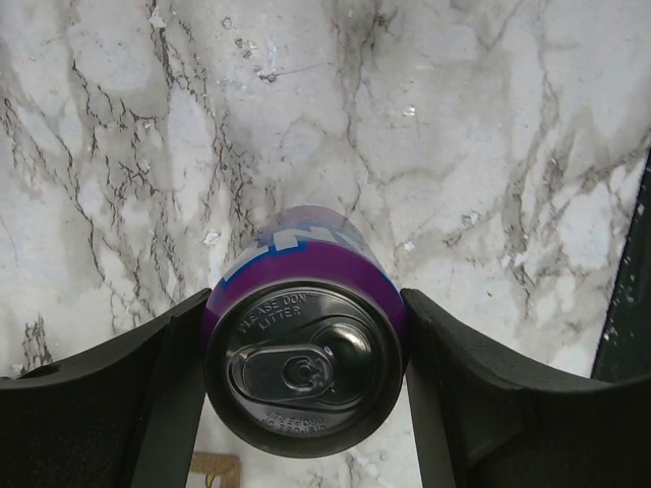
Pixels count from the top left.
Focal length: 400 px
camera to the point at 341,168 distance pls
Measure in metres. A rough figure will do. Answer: Estimated at 0.24m.
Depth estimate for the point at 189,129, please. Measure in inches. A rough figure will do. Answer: Around 9in.
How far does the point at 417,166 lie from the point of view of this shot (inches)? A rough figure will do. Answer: 10in, roughly.
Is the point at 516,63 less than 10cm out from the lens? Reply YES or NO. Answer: NO
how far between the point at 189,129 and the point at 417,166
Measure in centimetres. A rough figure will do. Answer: They're about 14cm apart.
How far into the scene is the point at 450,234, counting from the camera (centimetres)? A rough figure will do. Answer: Close to 26cm.
